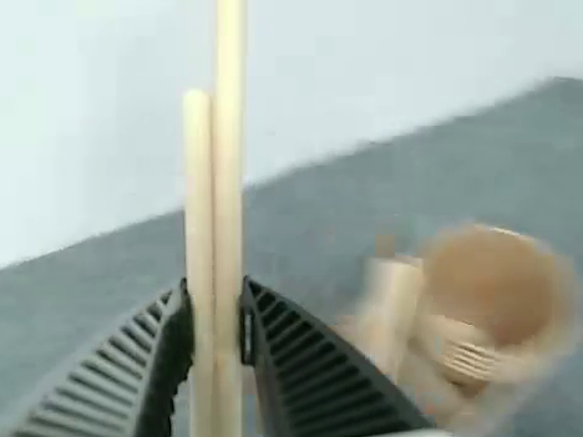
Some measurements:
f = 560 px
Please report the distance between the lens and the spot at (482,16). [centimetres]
56.8 cm
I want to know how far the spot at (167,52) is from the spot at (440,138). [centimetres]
33.2 cm
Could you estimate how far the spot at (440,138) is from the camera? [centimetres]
62.5 cm
